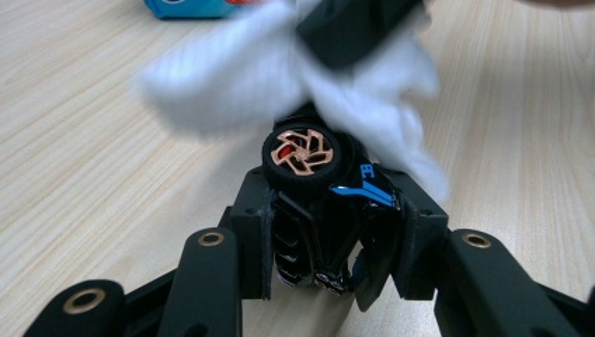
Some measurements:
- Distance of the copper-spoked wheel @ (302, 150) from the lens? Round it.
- Approximately 3 inches.
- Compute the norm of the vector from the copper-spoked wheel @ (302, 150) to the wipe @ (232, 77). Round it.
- About 1 inch.
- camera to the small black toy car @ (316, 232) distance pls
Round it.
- 3 inches or so.
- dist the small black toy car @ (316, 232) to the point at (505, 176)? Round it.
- Approximately 5 inches.
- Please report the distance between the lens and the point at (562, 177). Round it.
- Looks like 6 inches.
